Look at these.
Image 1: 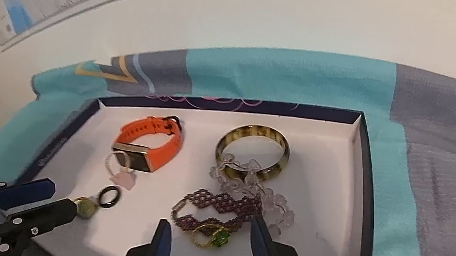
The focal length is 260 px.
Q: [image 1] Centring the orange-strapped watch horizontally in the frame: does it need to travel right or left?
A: Right.
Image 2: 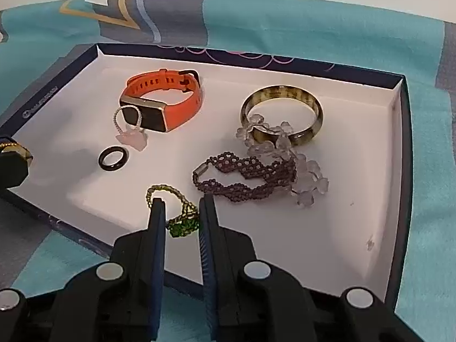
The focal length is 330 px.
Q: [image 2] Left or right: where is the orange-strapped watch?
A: Left.
